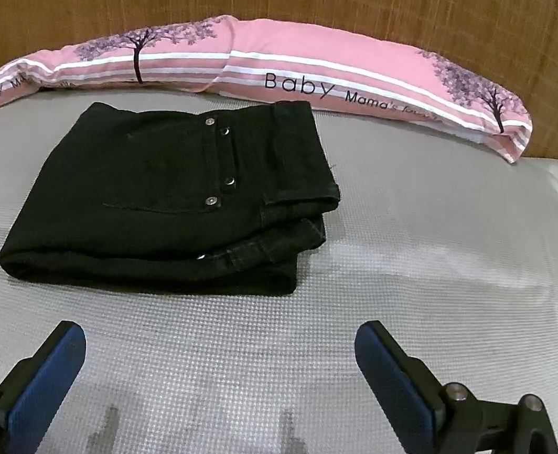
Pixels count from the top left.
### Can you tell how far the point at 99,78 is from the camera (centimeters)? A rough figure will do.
Close to 40 cm.

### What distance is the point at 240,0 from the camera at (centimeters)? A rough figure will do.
Roughly 44 cm.

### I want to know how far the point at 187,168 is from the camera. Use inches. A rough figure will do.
The point at 187,168 sits about 11 in away.

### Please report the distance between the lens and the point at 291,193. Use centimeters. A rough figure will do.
Roughly 23 cm from the viewpoint.

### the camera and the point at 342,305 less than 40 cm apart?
Yes.

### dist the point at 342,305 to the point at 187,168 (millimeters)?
About 170 mm.

